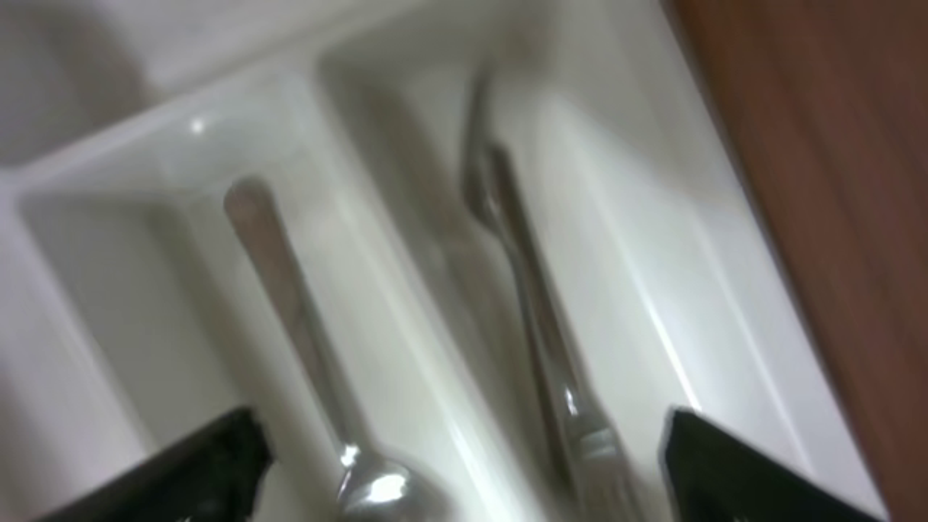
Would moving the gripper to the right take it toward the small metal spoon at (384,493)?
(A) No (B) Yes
(A) No

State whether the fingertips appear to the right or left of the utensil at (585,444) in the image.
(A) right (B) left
(B) left

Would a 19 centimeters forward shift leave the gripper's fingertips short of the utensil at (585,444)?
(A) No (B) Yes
(A) No

